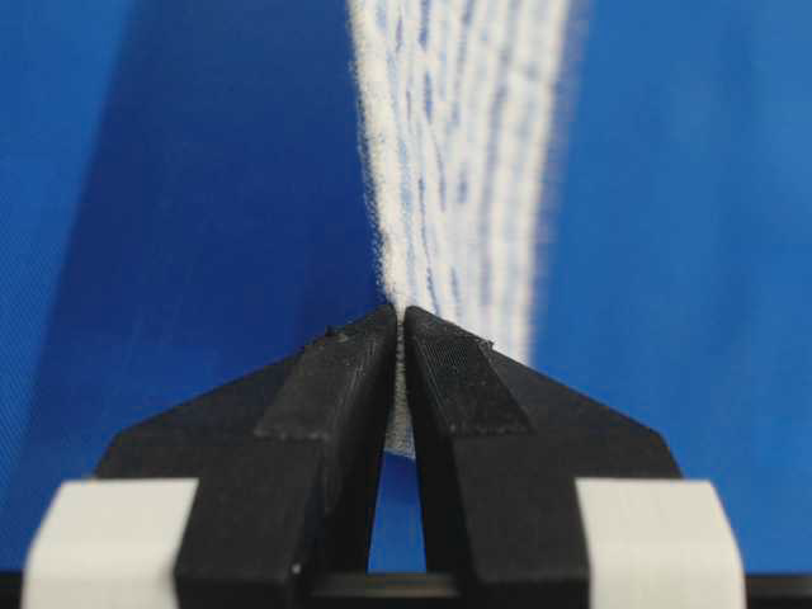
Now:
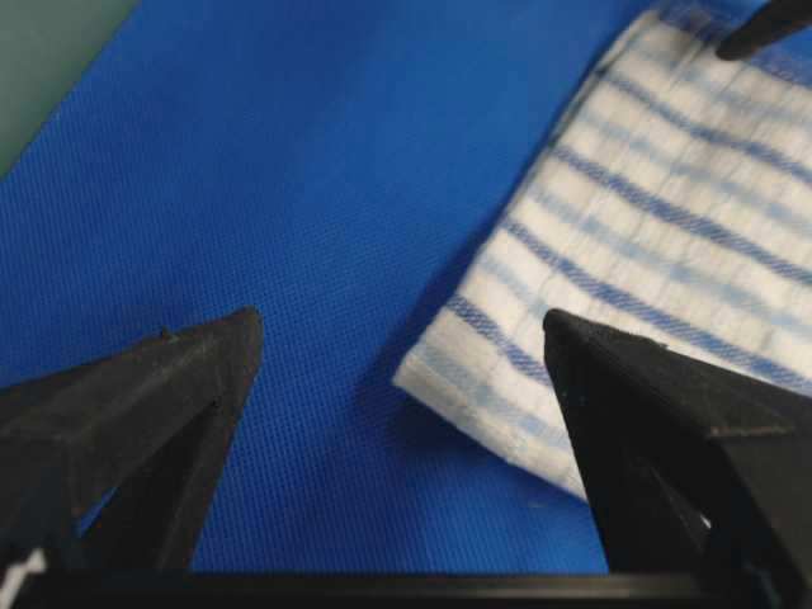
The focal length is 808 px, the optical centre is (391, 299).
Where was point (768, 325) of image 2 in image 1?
out of view
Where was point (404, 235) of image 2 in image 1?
out of view
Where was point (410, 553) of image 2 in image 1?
out of view
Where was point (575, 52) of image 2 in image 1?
out of view
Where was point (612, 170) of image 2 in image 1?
out of view
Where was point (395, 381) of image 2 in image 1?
out of view
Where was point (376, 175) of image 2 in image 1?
out of view
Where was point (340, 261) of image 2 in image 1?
out of view
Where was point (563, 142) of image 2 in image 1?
out of view
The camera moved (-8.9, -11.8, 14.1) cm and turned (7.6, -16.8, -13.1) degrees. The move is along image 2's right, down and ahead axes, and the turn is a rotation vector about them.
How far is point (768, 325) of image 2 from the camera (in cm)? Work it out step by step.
In image 1: out of view, so can't triangulate
Depth ≈ 19.7 cm
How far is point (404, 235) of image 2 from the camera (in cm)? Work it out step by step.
In image 1: out of view, so can't triangulate
Depth ≈ 21.2 cm
